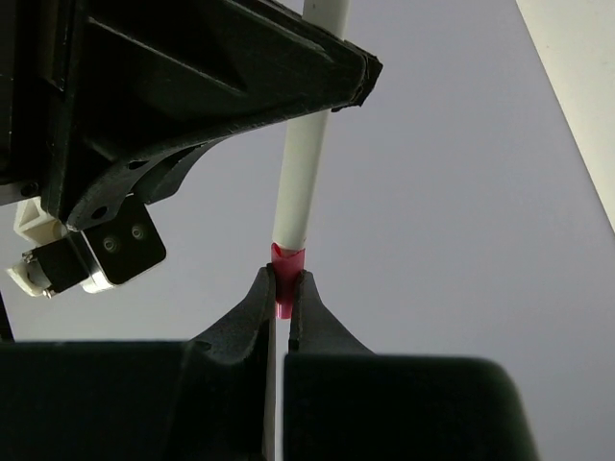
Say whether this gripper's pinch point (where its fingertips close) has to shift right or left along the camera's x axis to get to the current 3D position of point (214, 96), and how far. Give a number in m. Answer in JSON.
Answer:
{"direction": "left", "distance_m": 0.021}

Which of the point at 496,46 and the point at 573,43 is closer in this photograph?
the point at 573,43

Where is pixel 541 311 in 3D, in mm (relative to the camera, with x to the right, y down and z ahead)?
(378, 126, 599)

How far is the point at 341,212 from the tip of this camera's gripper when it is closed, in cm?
53.2

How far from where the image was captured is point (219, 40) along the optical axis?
0.338 feet

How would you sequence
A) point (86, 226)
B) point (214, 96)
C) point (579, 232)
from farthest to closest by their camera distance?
point (579, 232) → point (86, 226) → point (214, 96)

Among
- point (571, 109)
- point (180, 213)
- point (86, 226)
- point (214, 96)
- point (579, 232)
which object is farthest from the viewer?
point (180, 213)

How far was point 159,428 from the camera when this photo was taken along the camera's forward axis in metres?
0.03

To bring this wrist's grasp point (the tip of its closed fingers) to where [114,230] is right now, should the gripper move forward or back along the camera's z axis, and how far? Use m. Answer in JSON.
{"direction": "forward", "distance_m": 0.040}

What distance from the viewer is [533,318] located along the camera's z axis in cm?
60.2

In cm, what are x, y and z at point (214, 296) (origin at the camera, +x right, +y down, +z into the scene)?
(-16.6, 11.5, 68.3)

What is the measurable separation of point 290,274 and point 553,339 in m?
0.63

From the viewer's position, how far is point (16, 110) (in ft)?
0.39

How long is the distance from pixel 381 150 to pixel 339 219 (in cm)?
14.1

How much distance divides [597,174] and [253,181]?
52.8 cm

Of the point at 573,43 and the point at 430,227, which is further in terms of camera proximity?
the point at 430,227

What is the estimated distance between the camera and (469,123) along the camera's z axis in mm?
613

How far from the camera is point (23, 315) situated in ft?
2.62

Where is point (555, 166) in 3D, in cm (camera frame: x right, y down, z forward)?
(39.2, -10.4, 58.4)

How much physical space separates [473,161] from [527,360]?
33.7cm

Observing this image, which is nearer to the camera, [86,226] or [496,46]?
[86,226]

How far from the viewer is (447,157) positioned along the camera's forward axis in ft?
2.05

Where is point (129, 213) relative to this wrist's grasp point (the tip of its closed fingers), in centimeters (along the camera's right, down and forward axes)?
(-8.8, -2.8, 4.9)

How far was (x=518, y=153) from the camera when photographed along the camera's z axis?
0.60 m

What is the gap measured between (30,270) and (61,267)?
0.01 metres

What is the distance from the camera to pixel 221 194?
0.67 m

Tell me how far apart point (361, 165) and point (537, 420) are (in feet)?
1.68
